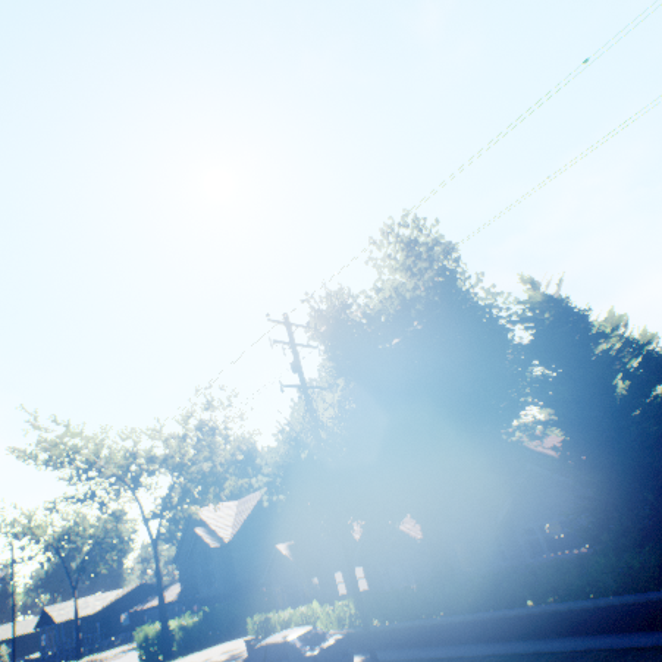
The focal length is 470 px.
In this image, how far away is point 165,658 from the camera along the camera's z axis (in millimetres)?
28637

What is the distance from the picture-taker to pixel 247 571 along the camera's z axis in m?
39.3

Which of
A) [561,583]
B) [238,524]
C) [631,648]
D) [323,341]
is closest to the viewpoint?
[631,648]

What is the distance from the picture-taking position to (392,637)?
15624 mm

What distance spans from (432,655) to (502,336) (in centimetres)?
1080

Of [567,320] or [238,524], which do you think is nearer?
[567,320]

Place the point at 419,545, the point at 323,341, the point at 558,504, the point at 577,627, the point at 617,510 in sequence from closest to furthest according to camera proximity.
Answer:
the point at 577,627 → the point at 617,510 → the point at 323,341 → the point at 558,504 → the point at 419,545

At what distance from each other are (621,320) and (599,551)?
1372cm

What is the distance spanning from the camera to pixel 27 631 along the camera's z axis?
70.9 metres

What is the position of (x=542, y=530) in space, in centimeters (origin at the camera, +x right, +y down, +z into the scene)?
(1448, 1389, 3140)

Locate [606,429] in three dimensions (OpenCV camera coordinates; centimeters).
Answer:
(868, 321, 1480)

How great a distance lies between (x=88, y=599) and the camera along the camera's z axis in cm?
5960

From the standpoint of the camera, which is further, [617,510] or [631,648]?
[617,510]

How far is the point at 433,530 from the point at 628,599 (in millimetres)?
7867

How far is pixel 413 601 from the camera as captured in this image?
15772 millimetres

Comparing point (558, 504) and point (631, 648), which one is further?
point (558, 504)

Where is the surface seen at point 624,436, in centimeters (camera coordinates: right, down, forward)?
(898, 334, 1438)

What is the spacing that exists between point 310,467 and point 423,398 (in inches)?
220

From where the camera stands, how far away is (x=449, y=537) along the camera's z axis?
25404mm

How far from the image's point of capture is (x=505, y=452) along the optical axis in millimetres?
16396

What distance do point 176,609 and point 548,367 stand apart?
43.1 meters

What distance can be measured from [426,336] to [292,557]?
24.1 m

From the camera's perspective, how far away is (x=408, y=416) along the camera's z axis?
1484 cm
